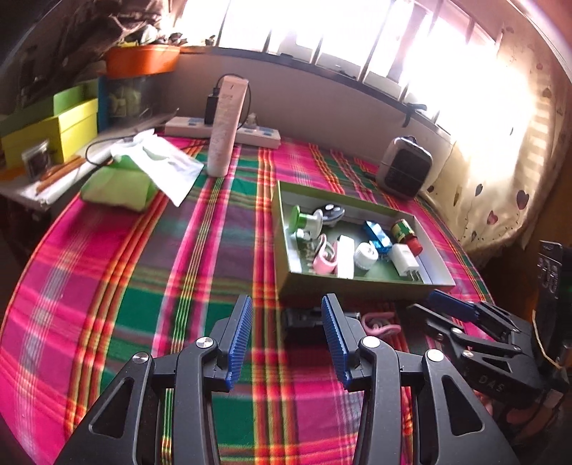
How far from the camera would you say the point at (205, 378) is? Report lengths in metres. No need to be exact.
0.06 m
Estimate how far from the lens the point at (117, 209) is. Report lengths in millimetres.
205 mm
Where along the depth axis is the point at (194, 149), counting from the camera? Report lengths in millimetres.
358 mm
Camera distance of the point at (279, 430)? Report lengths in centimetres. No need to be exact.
11 cm
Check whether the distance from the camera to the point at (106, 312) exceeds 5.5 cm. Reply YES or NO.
YES
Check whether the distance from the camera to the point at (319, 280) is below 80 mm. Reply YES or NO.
NO
